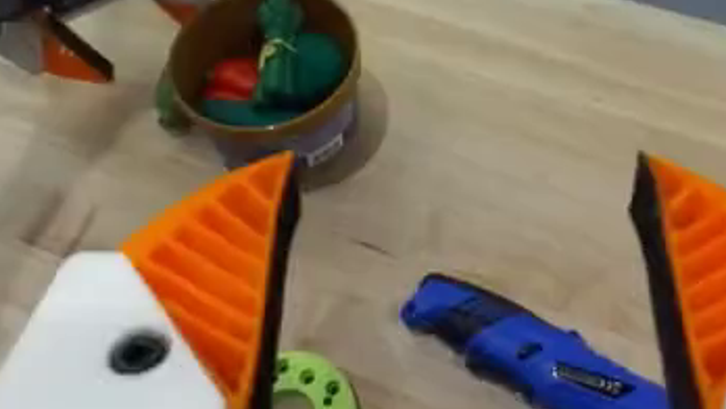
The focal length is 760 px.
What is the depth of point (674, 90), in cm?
66.6
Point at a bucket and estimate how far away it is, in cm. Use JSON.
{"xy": [265, 76], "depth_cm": 55.1}
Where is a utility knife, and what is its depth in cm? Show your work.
Location: (543, 368)
Edge pixels: (530, 402), (570, 331)
Apparent span = √((570 − 530)² + (402 − 331)²) = 81 px
Real span ≈ 5.3 cm
Depth = focal length × real span ÷ apparent span = 760 × 5.3 ÷ 81 = 49.7 cm
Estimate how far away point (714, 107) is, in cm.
65.6
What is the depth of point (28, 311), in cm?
55.5
